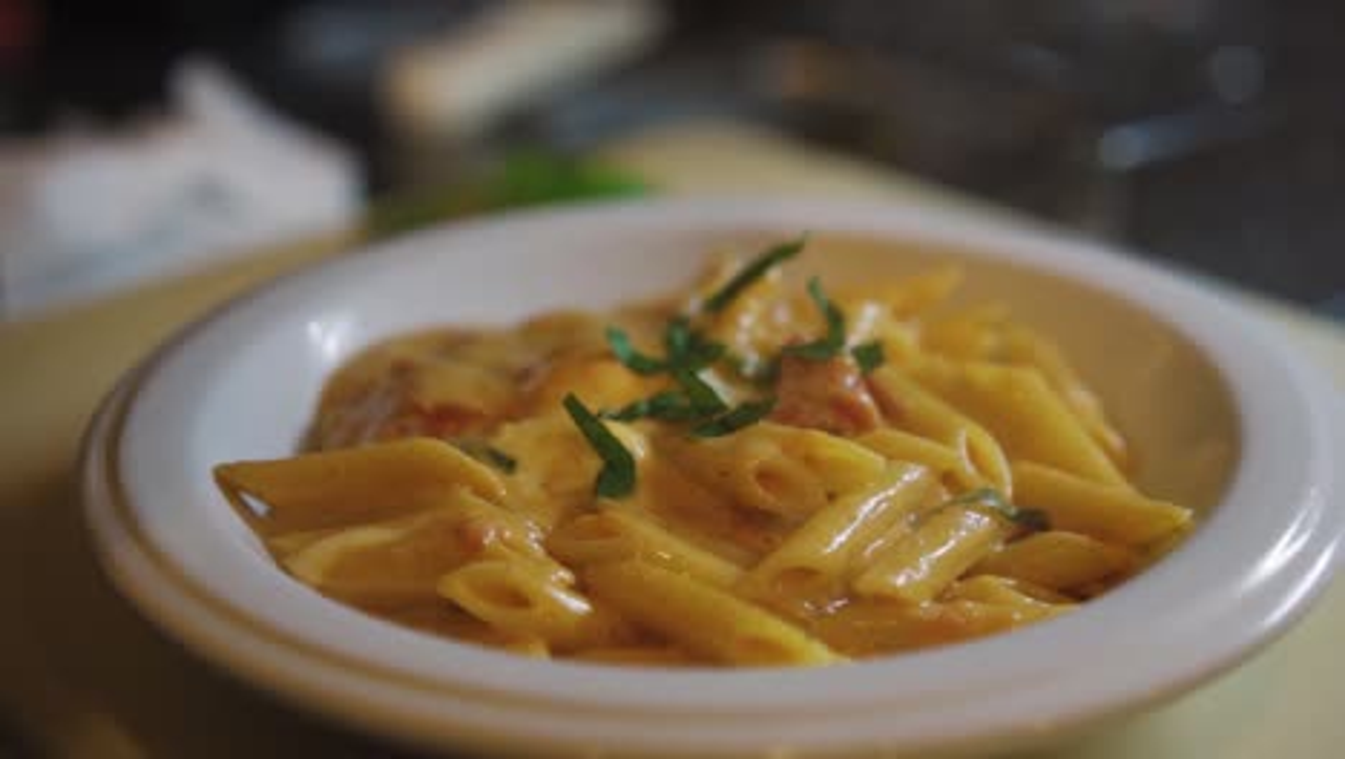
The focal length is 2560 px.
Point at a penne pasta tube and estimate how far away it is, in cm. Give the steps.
Pixel: (352, 484)
Edges: (228, 495), (492, 472)
Size in pixels = sqrt((492 - 228)^2 + (495 - 472)^2) = 265 px
Real size ≈ 4.7 cm
Depth = focal length * real size / size in pixels = 2560 * 4.7 / 265 = 45.4 cm
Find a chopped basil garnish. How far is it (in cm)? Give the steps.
Pixel: (604, 449)
Edges: (573, 395), (627, 493)
Size in pixels = sqrt((627 - 573)^2 + (493 - 395)^2) = 112 px
Real size ≈ 2.0 cm
Depth = focal length * real size / size in pixels = 2560 * 2.0 / 112 = 45.7 cm
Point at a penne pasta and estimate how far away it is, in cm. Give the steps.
Pixel: (717, 481)
Edges: (225, 490), (1182, 507)
Size in pixels = sqrt((1182 - 225)^2 + (507 - 490)^2) = 957 px
Real size ≈ 16.8 cm
Depth = focal length * real size / size in pixels = 2560 * 16.8 / 957 = 44.9 cm
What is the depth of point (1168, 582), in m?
0.402
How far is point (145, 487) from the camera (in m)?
0.430
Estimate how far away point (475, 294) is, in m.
0.552
